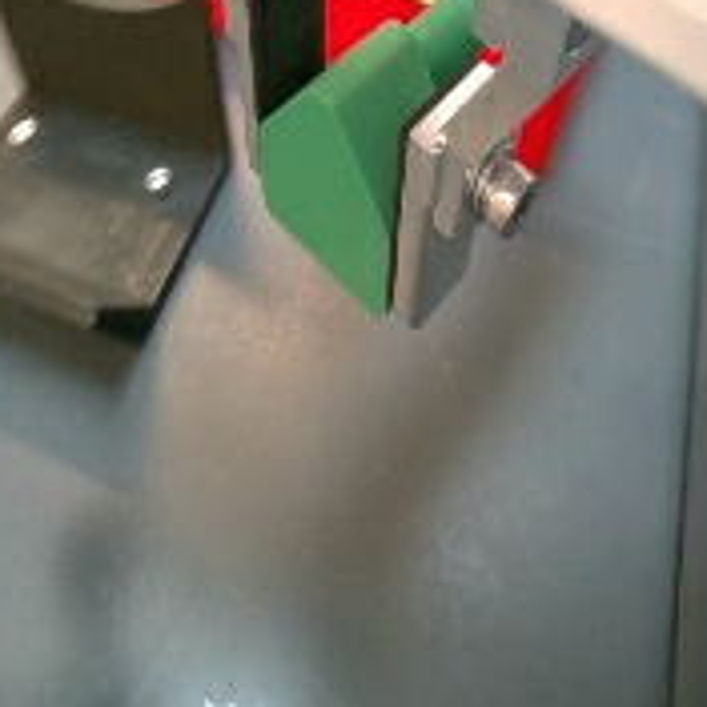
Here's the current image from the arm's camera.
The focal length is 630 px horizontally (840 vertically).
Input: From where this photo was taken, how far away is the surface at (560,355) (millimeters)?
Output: The camera is 251 millimeters from the surface at (560,355).
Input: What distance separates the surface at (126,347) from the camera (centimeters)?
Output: 25.1 centimeters.
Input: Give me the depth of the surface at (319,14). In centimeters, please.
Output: It's roughly 13.6 centimeters from the lens.
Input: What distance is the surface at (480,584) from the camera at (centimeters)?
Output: That's 21.2 centimeters.
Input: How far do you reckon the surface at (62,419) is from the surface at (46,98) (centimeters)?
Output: Around 14.2 centimeters.
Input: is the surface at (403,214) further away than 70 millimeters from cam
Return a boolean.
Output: true
